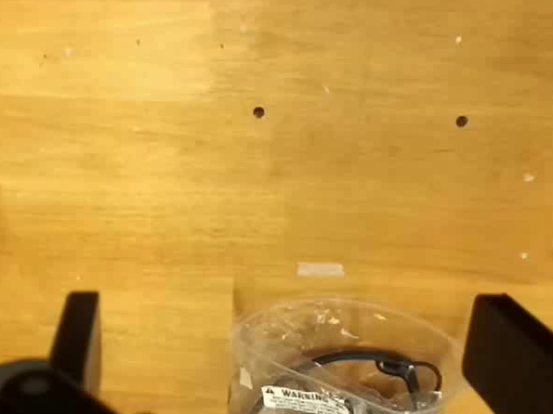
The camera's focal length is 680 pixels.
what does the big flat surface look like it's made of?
wood
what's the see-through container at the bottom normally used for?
holding or storing things
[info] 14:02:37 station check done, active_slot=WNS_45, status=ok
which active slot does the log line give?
WNS_45
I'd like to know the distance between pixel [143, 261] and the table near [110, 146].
11.3cm
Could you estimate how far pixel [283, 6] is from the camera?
54.3cm
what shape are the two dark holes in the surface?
they're both small and round.
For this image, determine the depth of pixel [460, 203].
60.6cm
